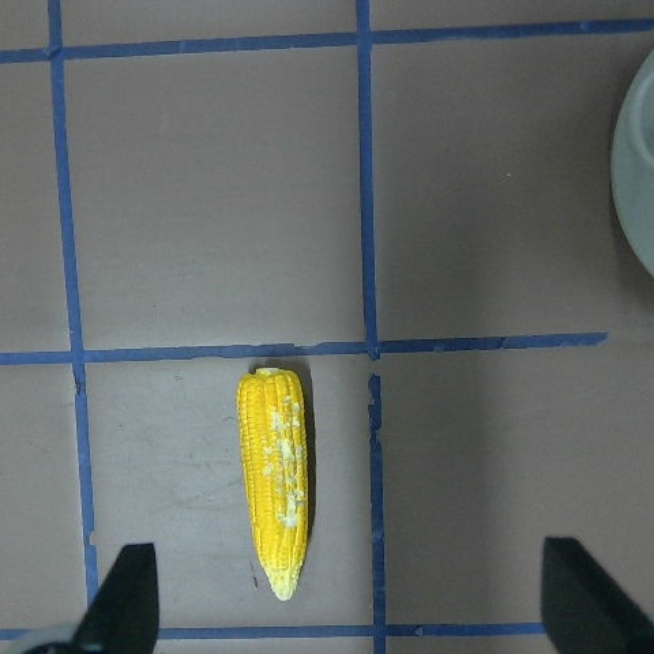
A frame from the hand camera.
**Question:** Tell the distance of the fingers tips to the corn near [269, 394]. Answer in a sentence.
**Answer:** The fingertips are 0.314 metres from the corn.

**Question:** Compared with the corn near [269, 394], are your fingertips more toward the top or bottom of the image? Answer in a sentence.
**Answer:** The fingertips are closer to the bottom edge than the corn near [269, 394].

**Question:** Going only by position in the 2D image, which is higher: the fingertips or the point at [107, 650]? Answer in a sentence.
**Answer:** The fingertips are higher in the 2D image.

